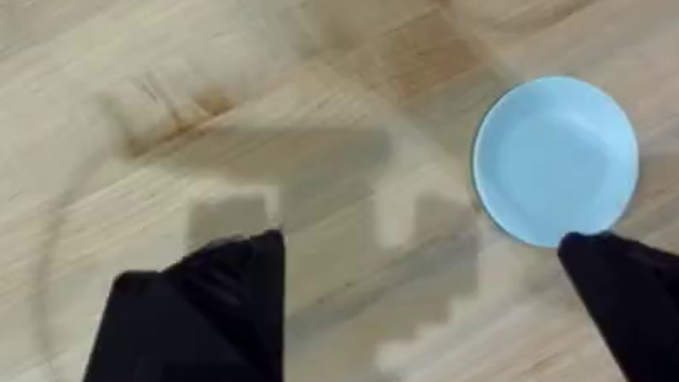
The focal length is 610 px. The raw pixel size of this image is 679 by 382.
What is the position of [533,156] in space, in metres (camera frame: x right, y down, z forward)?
(0.130, -0.023, 0.425)

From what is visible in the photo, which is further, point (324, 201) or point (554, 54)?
point (554, 54)

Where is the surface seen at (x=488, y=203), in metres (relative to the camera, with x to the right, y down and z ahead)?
(0.098, 0.009, 0.417)

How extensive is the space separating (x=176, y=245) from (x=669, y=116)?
0.35 meters

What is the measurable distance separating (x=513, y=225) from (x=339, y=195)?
11.9cm

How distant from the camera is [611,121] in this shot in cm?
43.0

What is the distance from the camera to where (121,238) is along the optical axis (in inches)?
15.07

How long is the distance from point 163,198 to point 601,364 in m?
0.32

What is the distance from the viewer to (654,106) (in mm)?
443

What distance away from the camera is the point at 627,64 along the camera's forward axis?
440 millimetres

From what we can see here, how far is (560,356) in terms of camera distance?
432 millimetres

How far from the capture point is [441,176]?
41.8cm

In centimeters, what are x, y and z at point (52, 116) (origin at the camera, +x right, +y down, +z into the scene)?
(-18.3, -4.8, 37.6)

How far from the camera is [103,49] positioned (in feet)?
1.25

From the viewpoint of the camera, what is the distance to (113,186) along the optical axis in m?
0.38

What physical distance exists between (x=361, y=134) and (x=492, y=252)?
0.392 ft

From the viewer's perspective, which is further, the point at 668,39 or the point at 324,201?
the point at 668,39

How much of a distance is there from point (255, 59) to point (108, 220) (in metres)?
0.14

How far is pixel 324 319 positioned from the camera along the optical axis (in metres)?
0.41

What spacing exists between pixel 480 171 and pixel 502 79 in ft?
0.21
